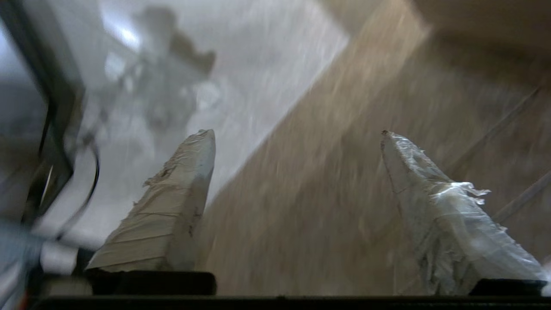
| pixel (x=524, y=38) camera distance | 34.6 centimetres. |
